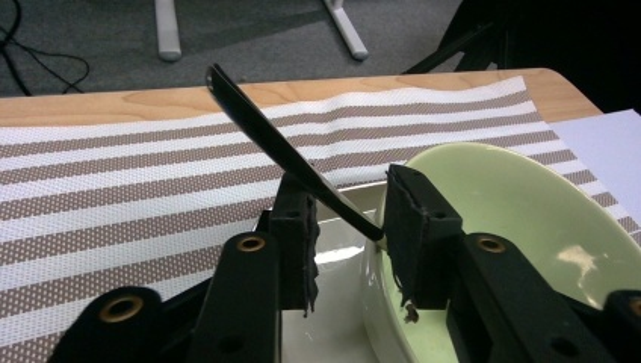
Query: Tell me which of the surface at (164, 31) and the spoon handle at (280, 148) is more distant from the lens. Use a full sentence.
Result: Given the surface at (164, 31) and the spoon handle at (280, 148), the farther one from the lens is the surface at (164, 31).
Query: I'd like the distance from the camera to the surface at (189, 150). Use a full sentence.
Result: The depth of the surface at (189, 150) is 7.8 inches.
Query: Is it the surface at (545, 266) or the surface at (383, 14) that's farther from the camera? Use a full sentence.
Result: Of the surface at (545, 266) and the surface at (383, 14), the more distant from the viewpoint is the surface at (383, 14).
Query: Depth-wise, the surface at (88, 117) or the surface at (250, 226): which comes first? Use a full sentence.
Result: Depth-wise, of the surface at (88, 117) and the surface at (250, 226), the nearer is the surface at (250, 226).
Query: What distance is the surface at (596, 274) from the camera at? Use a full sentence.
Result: The z-distance from the camera to the surface at (596, 274) is 5.7 inches.
